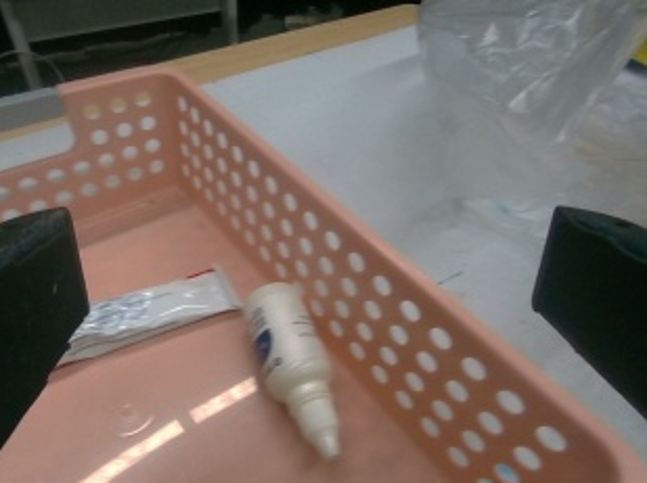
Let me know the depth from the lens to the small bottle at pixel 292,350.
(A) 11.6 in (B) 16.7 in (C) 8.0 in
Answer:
(C)
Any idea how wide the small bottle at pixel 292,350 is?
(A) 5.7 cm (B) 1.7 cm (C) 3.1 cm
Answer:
(C)
